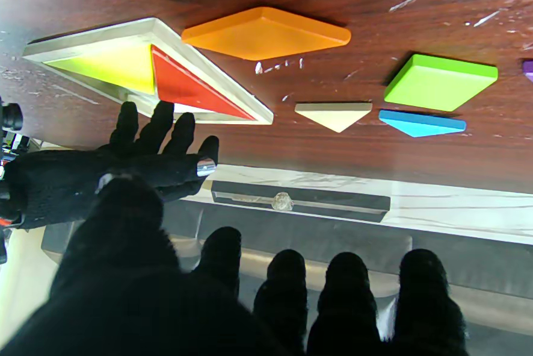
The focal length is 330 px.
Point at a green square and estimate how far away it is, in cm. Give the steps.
Pixel: (439, 81)
Edge pixels: (394, 76), (482, 90)
Size in the image = √((482 - 394)² + (90 - 76)²) = 89 px
Actual size ≈ 5.2 cm
Depth = focal length · actual size / size in the image = 330 · 5.2 / 89 = 19.3 cm
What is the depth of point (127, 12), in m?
0.194
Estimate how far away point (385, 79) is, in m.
0.221
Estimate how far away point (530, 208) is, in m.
0.495
